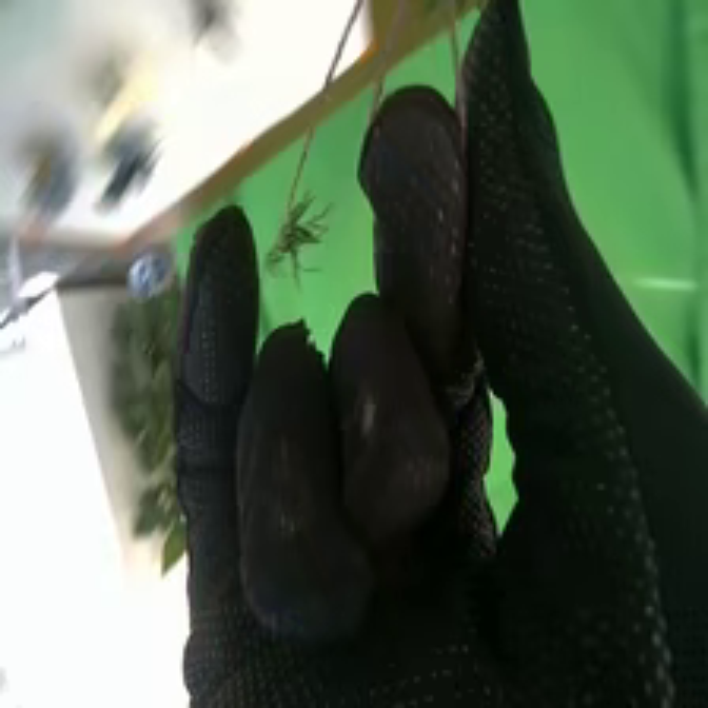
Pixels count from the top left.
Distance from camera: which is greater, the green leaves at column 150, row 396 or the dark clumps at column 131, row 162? the green leaves
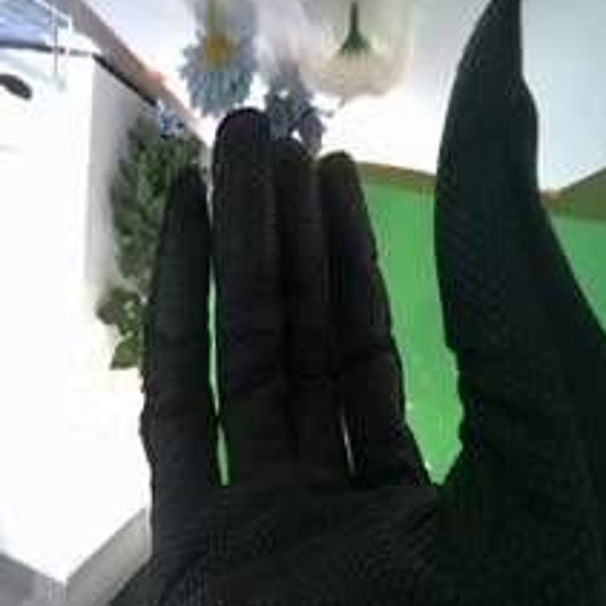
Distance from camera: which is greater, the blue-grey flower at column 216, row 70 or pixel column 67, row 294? pixel column 67, row 294
